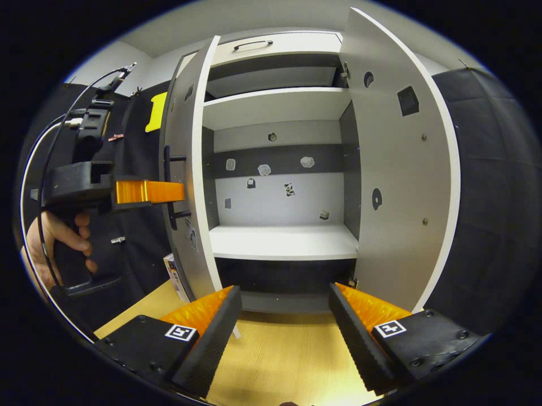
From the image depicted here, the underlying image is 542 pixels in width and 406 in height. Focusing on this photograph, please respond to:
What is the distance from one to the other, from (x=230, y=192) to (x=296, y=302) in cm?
53.5

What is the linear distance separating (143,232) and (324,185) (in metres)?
0.95

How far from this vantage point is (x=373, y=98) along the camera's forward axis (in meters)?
0.22

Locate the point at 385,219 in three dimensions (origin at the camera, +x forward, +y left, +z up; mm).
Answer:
(241, -179, -29)

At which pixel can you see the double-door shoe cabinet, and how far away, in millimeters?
[281, 242], 510 millimeters

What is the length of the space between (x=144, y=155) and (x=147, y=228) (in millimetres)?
451

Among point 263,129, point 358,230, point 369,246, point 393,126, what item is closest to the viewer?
point 393,126

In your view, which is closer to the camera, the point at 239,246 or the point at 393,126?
the point at 393,126

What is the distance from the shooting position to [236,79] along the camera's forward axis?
1.735ft

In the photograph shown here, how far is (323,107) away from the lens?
49.1cm

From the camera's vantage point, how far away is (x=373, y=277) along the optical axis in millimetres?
270

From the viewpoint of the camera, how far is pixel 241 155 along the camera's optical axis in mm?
705

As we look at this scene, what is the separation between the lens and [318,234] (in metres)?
0.57

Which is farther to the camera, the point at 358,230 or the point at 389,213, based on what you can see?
the point at 358,230

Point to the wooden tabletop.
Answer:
(281, 349)

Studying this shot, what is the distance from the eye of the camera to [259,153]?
2.273 feet

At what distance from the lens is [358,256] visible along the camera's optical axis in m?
0.38

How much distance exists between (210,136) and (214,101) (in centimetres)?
28.2

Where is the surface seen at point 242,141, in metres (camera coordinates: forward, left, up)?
(0.695, 0.119, 0.286)
